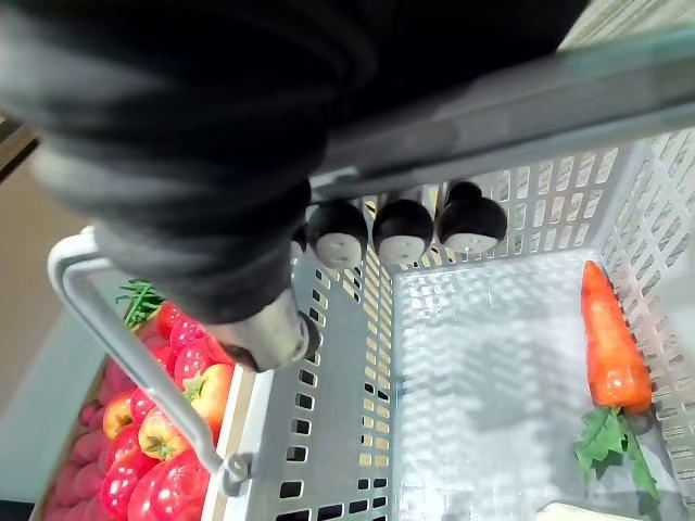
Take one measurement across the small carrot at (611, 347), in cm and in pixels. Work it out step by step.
Actual span ≈ 13.2 cm
Edge pixels: (595, 263), (624, 409)
Span in the image = √((624 − 595)² + (409 − 263)²) = 149 px
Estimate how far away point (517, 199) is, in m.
0.290
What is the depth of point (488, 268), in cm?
36.5
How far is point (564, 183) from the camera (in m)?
0.277
